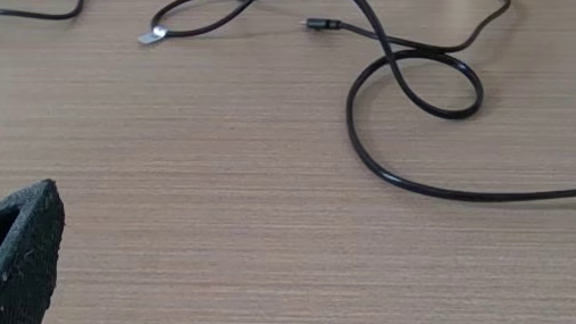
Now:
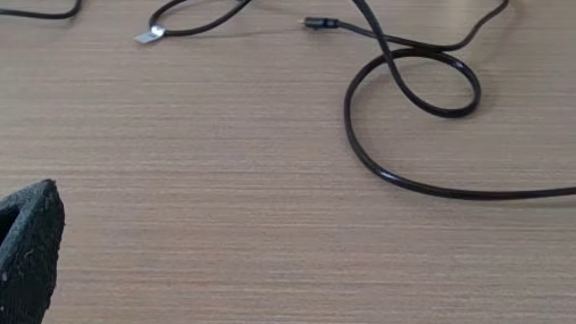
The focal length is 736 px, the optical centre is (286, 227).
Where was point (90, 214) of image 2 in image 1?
[91, 215]
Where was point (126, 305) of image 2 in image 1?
[129, 306]
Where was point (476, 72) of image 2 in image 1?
[478, 73]
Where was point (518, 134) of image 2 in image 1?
[520, 136]
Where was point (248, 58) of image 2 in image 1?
[250, 59]
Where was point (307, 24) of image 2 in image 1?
[309, 25]
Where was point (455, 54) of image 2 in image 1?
[457, 55]
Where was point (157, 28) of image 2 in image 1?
[159, 29]
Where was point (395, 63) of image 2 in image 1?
[398, 64]
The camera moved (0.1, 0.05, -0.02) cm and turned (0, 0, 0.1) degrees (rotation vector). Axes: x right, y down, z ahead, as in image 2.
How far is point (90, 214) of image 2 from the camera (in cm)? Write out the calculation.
Same point in image 1: (91, 215)
Lens distortion: small
With the camera's turn undone = (91, 215) rotated by (0, 0, -0.1) degrees = (91, 215)
Parallax in x = 91 - 90 = 1 px, too small to triangulate
Depth ≈ 32.3 cm
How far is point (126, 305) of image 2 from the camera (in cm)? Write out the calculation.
Same point in image 1: (129, 306)
Lens distortion: small
With the camera's turn undone = (129, 306) rotated by (0, 0, -0.1) degrees = (129, 306)
Parallax in x = 129 - 126 = 3 px, too small to triangulate
Depth ≈ 28.3 cm
